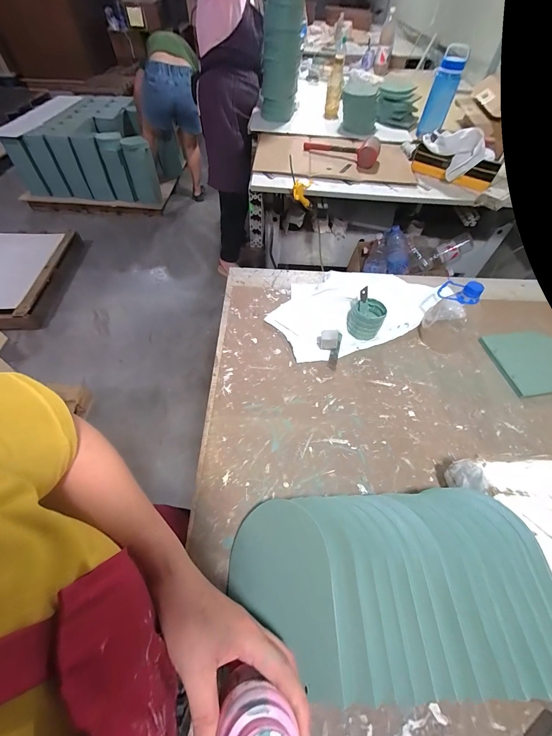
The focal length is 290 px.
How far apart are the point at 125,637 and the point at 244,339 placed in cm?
48.4

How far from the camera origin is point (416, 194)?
108.5 cm

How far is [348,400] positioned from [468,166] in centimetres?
113.9

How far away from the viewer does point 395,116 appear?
1413 millimetres

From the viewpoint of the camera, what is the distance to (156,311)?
1.940 meters

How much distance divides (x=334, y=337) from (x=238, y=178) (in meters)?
1.611

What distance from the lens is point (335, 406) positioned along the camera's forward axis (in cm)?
52.6

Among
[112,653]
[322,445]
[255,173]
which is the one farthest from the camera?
[255,173]

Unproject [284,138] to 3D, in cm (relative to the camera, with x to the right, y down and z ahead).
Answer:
(3.8, -103.1, 130.3)

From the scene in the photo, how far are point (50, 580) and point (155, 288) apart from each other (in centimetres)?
223.7

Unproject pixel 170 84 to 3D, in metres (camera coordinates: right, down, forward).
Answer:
(-0.744, -2.008, 2.047)

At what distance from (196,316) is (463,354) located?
1.566 meters

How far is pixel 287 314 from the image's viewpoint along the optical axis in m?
0.637

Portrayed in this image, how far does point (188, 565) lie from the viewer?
0.854ft

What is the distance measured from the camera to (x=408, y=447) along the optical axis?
491 millimetres

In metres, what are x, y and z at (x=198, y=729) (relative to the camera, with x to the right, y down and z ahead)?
(-0.055, 0.255, 0.204)

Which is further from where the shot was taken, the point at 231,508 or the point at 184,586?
the point at 231,508

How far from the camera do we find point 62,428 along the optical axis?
25.5 centimetres

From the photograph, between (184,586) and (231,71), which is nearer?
(184,586)

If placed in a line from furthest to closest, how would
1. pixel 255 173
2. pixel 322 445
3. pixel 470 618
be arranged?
pixel 255 173 → pixel 322 445 → pixel 470 618

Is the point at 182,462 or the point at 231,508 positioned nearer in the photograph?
the point at 231,508

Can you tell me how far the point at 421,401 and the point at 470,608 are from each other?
0.316 meters

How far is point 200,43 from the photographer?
55.72 inches
